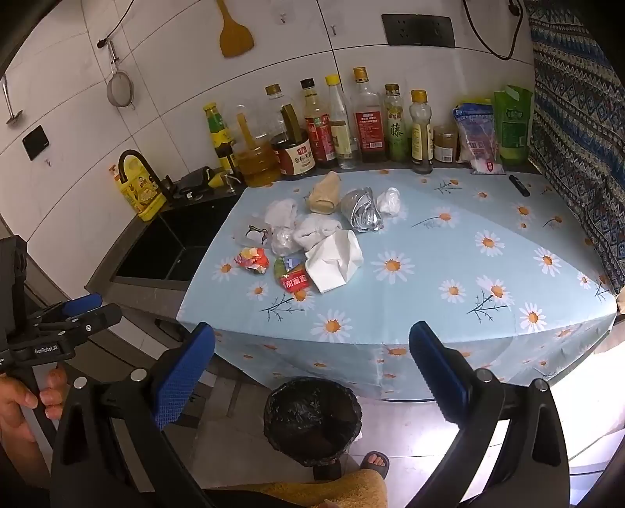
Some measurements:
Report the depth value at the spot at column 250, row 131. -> About 52.7 centimetres
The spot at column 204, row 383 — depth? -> About 106.0 centimetres
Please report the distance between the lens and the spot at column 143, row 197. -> About 69.8 centimetres
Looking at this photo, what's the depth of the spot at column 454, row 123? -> About 47.1 centimetres
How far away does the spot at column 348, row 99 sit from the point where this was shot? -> About 48.2 centimetres
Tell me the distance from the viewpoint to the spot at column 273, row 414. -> About 53.9 centimetres
